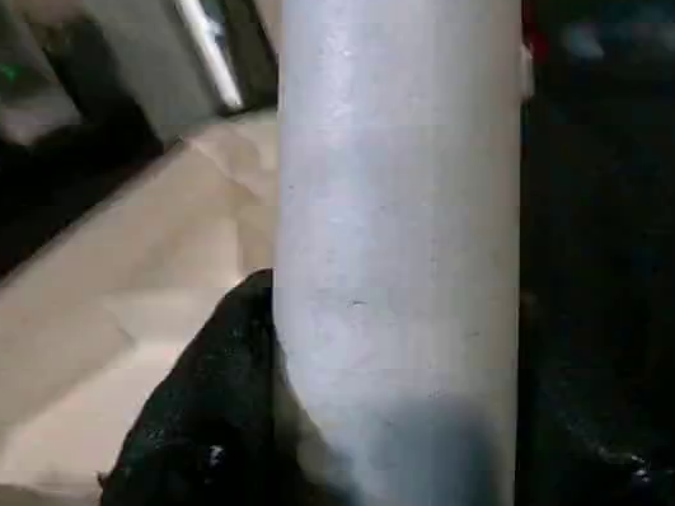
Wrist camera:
[INFO] distance from the tube seen at [399, 195] to the surface at [374, 396]: 3.0 centimeters
[INFO] range to the surface at [369, 434]: 7.5 centimeters
[INFO] the tube seen at [399, 195] range from camera: 7.4 centimeters
